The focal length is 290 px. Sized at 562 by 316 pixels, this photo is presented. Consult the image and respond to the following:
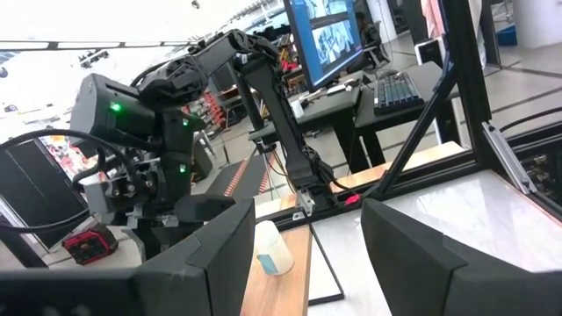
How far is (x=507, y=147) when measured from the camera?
52.2 centimetres

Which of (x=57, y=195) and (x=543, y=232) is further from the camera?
(x=57, y=195)

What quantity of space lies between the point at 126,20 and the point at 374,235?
471.0 centimetres

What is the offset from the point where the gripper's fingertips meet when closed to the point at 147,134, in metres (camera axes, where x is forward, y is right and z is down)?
(0.212, -0.165, -0.049)

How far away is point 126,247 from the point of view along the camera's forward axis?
322.1cm

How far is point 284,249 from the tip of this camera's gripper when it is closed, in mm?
259

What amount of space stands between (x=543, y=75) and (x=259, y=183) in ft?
9.623

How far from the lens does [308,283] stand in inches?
12.87

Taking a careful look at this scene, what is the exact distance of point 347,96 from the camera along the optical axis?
1078 millimetres

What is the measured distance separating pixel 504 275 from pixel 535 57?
164.37 inches

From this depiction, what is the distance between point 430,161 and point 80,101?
2.189 feet

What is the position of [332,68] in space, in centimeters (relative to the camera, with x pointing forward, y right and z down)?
(95.2, 16.4, -30.8)

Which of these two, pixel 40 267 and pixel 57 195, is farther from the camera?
pixel 57 195

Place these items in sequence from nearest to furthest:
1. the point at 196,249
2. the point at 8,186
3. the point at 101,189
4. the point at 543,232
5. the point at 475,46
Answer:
the point at 196,249 → the point at 101,189 → the point at 543,232 → the point at 475,46 → the point at 8,186

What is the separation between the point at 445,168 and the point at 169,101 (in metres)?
0.592

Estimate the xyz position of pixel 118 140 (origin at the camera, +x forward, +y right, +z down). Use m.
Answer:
(0.296, -0.172, -0.021)

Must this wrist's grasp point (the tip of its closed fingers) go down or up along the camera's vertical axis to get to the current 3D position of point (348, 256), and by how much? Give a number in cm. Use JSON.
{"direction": "down", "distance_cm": 16.1}

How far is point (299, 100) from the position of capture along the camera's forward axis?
3.867 feet

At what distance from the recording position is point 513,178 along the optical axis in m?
0.509

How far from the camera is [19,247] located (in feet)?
9.236

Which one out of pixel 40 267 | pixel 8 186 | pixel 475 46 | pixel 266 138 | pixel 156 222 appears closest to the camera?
pixel 156 222

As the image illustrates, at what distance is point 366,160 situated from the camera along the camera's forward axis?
1063 mm

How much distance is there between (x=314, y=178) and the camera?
636 mm

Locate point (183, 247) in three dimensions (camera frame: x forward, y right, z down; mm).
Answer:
(66, -23, 20)

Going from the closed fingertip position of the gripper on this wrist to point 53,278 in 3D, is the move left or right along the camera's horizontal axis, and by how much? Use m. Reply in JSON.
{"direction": "left", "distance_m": 0.039}

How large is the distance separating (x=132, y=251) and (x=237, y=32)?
323.6 cm

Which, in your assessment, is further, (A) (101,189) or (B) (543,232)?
(B) (543,232)
